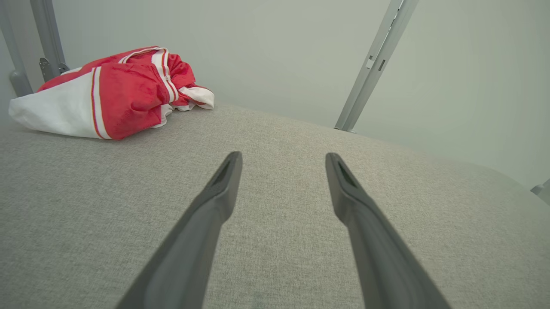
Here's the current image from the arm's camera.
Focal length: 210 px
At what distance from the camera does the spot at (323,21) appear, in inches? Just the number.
23.4
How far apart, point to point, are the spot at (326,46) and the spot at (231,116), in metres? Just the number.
0.421
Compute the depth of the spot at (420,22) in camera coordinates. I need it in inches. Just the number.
23.2
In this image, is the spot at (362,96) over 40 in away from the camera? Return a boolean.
False
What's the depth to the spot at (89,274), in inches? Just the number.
5.9
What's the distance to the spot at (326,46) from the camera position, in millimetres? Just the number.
630
